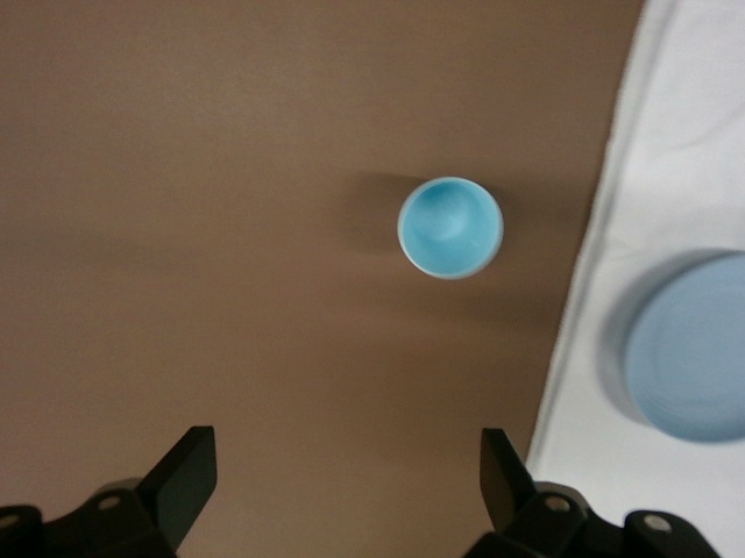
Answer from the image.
A grasp on the blue cup at (451, 226) requires a jaw opening of about 87 mm.
The blue plate at (683, 359) and the blue cup at (451, 226) are 271 mm apart.
The z-distance from the camera to the blue plate at (683, 359) is 442 mm.
The camera is separated from the blue cup at (451, 226) by 409 mm.
